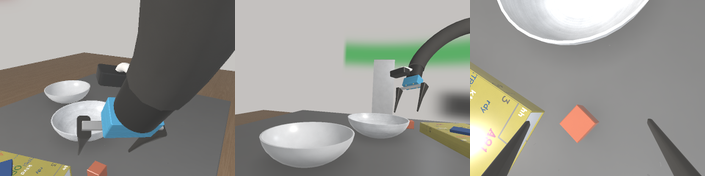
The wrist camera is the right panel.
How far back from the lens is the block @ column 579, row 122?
16.9 centimeters.
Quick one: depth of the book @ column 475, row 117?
18.8 centimeters.
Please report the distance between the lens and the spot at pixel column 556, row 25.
21.1 centimeters.
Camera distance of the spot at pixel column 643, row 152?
17.9 centimeters.
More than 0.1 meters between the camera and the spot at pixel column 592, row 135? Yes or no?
Yes.
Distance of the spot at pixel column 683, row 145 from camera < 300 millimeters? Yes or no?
Yes.
